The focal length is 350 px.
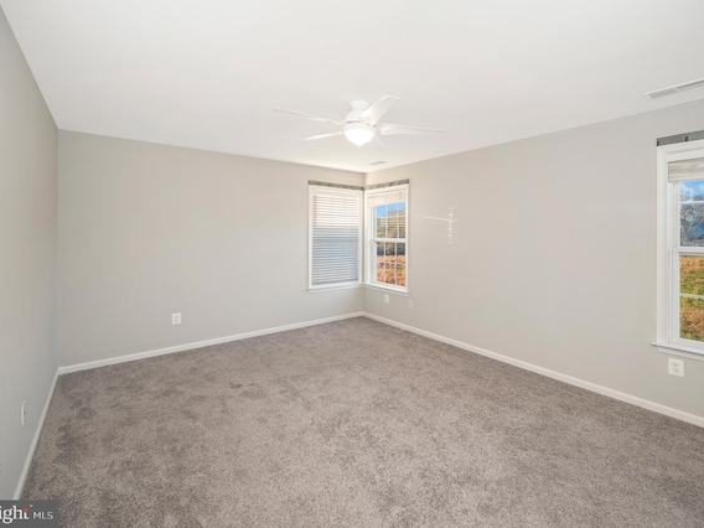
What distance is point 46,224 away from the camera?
301cm

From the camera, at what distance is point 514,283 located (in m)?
3.62

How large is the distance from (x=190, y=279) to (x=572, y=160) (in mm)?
4308

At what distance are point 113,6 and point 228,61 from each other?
58 centimetres

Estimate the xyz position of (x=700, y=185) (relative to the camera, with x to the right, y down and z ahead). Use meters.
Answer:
(2.67, -0.60, 2.50)

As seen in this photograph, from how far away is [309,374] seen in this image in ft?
11.4

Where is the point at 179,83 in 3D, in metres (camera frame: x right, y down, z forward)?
(-1.17, -1.23, 2.42)

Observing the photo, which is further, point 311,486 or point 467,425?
point 467,425

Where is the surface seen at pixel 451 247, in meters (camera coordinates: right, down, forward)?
(1.27, -0.21, 4.31)

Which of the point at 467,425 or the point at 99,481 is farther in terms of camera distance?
the point at 467,425

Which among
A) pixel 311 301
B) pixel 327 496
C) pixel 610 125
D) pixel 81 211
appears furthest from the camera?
pixel 311 301

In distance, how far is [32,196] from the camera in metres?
2.48

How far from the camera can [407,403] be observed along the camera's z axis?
9.39 feet

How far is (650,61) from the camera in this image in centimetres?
193

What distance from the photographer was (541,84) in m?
2.27

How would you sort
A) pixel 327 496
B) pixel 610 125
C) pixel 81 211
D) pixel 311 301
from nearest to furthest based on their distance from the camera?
1. pixel 327 496
2. pixel 610 125
3. pixel 81 211
4. pixel 311 301

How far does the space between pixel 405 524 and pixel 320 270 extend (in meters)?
3.97

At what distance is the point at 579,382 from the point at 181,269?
4394 millimetres

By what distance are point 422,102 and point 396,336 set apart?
3054 millimetres

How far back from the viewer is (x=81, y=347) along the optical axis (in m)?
3.68

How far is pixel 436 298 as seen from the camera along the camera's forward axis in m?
4.53

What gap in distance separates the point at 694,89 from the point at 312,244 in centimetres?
431
